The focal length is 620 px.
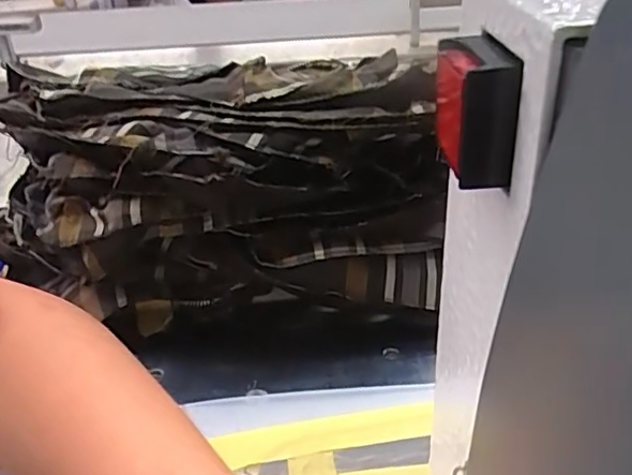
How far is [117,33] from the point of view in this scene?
60.97 inches

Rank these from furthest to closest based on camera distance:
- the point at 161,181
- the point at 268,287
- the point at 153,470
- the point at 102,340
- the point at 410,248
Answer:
1. the point at 268,287
2. the point at 410,248
3. the point at 161,181
4. the point at 102,340
5. the point at 153,470

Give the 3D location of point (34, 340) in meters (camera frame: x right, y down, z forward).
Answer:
(-0.130, 0.048, 0.288)

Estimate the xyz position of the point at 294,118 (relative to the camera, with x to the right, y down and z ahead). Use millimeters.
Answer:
(-13, -70, 369)

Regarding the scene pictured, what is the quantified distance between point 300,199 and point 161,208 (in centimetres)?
9.0

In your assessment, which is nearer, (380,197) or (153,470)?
(153,470)

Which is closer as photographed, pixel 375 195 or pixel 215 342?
pixel 375 195

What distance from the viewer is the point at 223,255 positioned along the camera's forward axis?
1.270 ft

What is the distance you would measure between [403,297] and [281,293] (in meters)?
0.10

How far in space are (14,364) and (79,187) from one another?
6.07 inches

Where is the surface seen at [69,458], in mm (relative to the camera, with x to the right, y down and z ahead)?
(-102, 91, 254)

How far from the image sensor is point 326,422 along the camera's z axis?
1.120 feet

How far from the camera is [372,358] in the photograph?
39.0cm

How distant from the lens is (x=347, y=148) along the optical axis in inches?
15.09

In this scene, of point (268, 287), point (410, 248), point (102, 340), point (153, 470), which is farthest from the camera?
point (268, 287)

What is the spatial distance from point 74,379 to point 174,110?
0.574ft

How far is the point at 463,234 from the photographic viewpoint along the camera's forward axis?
11.3 cm

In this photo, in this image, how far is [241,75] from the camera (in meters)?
0.41

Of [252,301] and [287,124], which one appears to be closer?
[287,124]

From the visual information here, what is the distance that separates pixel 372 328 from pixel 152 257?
6.26 inches

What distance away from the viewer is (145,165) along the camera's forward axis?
1.195 ft

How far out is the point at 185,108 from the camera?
381 mm

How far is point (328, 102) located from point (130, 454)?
225mm
